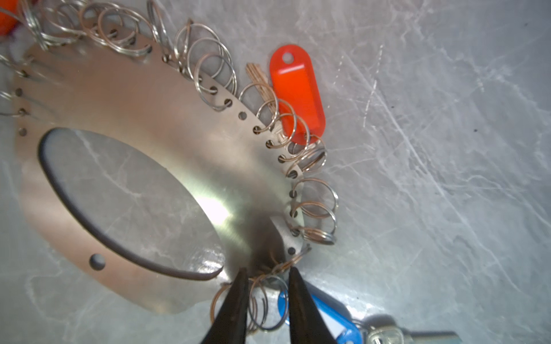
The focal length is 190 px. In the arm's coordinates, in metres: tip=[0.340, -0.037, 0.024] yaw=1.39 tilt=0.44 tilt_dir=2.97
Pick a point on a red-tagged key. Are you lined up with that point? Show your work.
Red-tagged key: pixel (296, 92)
Spot straight below the gripper: (266, 270)
Offset right in the picture ~ 0.016 m
Offset up in the picture ~ 0.087 m
Picture right, in the arm's axes = (cos(yaw), sin(yaw)) = (cos(1.39), sin(1.39)) = (0.180, 0.984)
Picture up, in the arm's axes = (-sin(yaw), cos(yaw)) = (-0.984, 0.180)
Move = offset right * picture right + offset up * picture up = 0.016 * (0.180, 0.984) + 0.087 * (-0.984, 0.180) = (-0.083, 0.031) m
Goal = tip + move = (0.340, -0.037) + (-0.083, 0.031) = (0.257, -0.006) m
Distance to move = sqrt((-0.083)**2 + 0.031**2) = 0.089 m
Lined up (within 0.02 m)? 0.089 >= 0.02, so no
